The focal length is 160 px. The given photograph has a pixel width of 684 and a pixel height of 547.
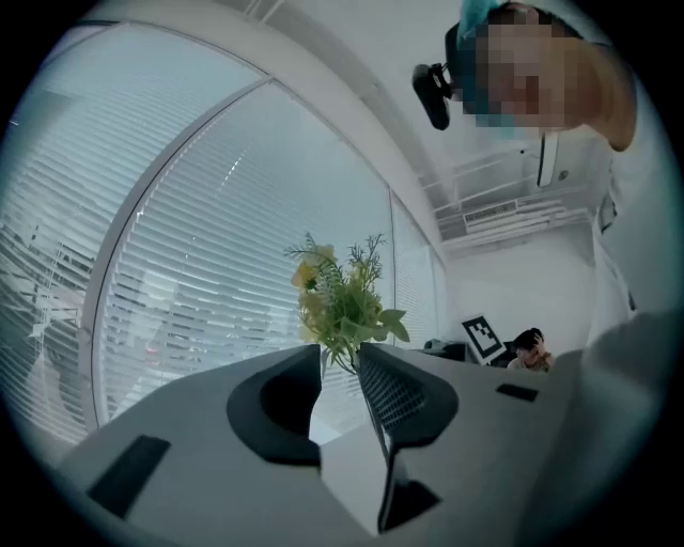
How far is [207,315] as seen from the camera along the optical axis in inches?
11.47

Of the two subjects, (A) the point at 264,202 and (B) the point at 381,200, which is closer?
(A) the point at 264,202

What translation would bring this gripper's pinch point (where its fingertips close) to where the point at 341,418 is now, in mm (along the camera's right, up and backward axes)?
(-10, -507, -376)

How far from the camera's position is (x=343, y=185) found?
76.0 cm

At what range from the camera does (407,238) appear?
131.0 centimetres

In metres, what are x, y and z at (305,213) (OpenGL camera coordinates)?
(-0.133, 0.210, -0.553)

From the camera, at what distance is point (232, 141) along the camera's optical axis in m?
0.368

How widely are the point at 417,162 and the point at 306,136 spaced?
2.091 m

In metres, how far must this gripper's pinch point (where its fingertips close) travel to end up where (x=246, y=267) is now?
0.374

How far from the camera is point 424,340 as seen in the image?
1.231m

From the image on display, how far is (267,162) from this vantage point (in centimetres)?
46.2

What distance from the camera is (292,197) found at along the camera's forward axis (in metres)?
0.521

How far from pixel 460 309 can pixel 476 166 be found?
2345 mm

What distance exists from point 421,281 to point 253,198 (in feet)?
4.653

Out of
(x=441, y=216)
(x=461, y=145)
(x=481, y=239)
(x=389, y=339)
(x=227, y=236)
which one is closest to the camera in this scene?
(x=227, y=236)

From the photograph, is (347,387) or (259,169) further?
(347,387)

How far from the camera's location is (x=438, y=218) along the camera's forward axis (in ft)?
8.935

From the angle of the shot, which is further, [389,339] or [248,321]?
[389,339]

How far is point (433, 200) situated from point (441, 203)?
18.3 cm

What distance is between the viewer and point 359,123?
1.095 meters

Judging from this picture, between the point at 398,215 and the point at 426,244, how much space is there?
0.847 metres

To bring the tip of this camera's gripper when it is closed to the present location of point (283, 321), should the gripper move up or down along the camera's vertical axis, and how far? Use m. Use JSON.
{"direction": "down", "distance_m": 0.087}

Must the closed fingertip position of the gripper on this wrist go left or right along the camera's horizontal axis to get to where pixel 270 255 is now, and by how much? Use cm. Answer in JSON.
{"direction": "left", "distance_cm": 21.0}

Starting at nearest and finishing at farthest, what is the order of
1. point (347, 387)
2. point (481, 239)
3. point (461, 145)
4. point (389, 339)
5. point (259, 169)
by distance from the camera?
point (259, 169) < point (347, 387) < point (389, 339) < point (461, 145) < point (481, 239)

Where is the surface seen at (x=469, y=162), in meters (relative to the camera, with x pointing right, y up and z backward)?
(1.869, 1.592, -1.719)

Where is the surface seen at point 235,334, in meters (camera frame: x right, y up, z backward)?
(-0.252, -0.152, -0.328)

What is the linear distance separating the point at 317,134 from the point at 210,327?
3.133 feet
